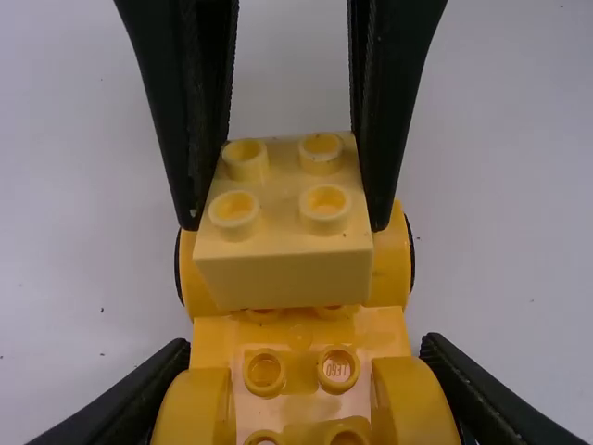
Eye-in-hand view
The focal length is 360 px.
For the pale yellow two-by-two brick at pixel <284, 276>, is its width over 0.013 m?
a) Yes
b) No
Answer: a) Yes
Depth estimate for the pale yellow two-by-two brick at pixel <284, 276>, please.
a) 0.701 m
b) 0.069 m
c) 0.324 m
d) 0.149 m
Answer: b) 0.069 m
